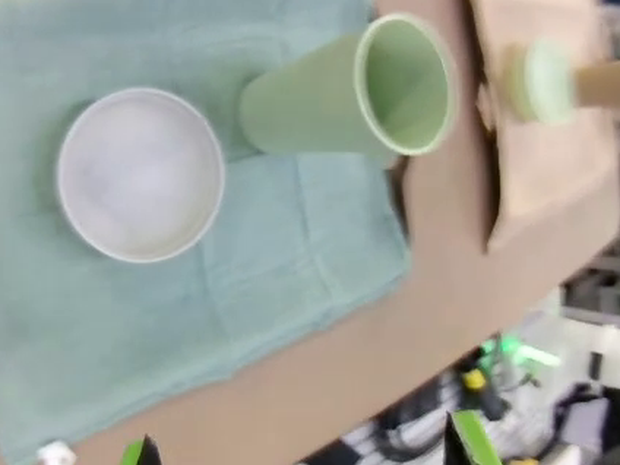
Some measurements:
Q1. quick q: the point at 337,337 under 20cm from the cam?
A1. no

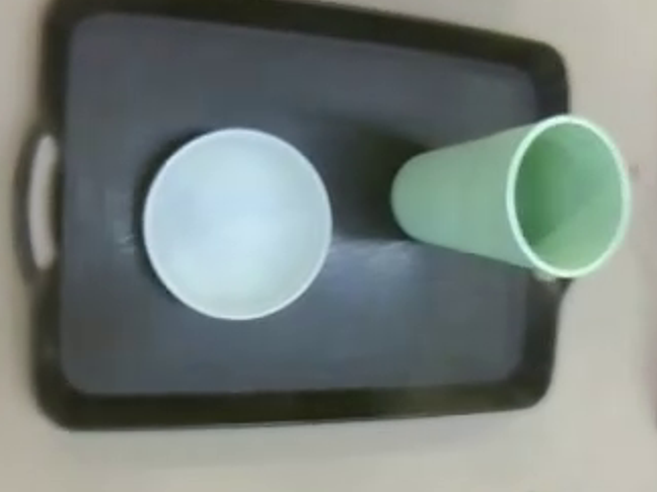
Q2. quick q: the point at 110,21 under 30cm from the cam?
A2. no

